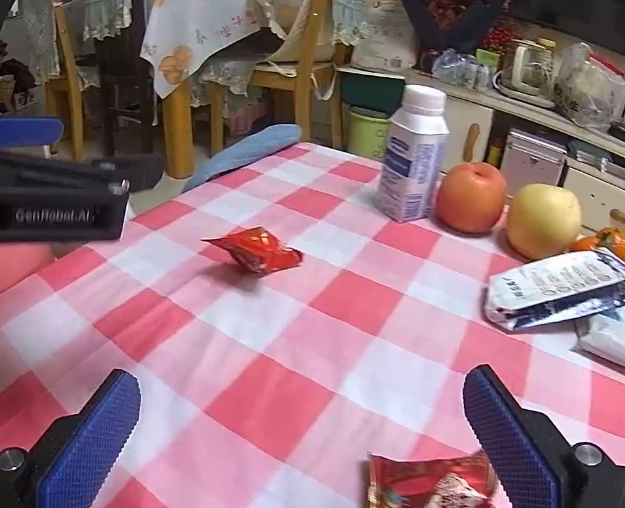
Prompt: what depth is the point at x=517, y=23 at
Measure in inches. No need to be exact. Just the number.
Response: 49

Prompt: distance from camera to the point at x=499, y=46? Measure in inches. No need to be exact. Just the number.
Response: 50

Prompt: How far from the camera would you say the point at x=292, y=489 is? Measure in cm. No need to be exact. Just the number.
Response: 18

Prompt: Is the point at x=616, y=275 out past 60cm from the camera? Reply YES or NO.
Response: NO.

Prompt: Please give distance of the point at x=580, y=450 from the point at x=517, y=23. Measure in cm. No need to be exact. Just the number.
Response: 170

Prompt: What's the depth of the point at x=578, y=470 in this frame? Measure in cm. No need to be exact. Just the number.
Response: 6

